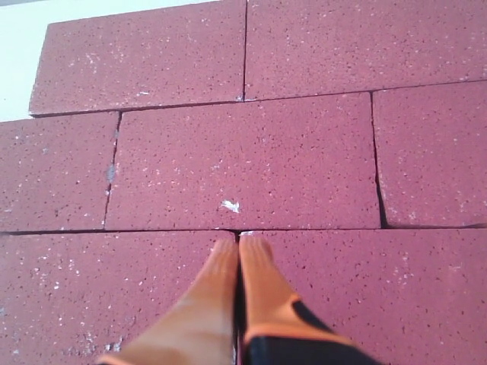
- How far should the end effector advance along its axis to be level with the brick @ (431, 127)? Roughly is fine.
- ~7 inches
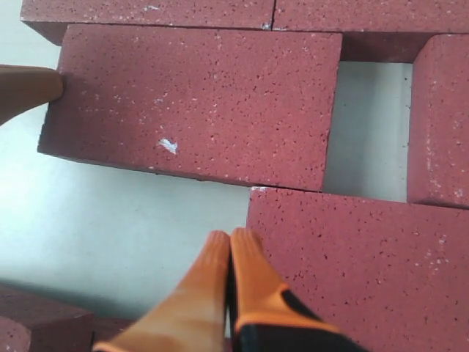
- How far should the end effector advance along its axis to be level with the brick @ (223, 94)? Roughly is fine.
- ~7 inches
